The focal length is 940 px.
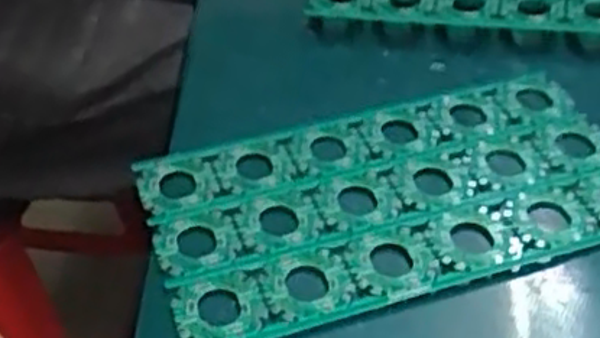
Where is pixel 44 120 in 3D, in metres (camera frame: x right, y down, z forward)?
(-0.189, -0.035, 0.711)

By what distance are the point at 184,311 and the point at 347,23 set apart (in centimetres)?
23.3

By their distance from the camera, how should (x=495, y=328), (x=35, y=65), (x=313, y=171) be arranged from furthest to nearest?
(x=35, y=65), (x=313, y=171), (x=495, y=328)

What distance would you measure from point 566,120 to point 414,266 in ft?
0.421

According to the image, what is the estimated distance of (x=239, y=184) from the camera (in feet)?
1.344

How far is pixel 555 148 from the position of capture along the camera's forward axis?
1.392 feet

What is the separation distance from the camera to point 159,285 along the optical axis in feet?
1.201

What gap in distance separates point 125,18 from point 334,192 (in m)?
0.389

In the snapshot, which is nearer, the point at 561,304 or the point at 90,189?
the point at 561,304

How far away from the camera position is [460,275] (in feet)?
1.173

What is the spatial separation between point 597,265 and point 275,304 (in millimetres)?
127

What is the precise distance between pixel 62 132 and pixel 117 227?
24.83 inches

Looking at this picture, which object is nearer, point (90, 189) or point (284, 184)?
point (284, 184)

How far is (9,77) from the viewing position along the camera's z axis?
714 mm

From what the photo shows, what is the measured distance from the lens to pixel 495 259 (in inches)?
14.31

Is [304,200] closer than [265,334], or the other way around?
[265,334]

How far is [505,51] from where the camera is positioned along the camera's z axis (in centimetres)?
50.7

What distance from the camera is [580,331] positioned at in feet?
1.094

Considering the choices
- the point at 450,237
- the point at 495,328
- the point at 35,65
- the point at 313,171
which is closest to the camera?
the point at 495,328

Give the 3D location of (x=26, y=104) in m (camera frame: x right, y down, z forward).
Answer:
(-0.201, -0.047, 0.710)

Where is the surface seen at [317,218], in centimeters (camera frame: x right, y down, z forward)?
(0.7, 2.1, 38.8)

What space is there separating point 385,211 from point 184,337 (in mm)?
102

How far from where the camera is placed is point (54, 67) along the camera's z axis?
2.317 ft
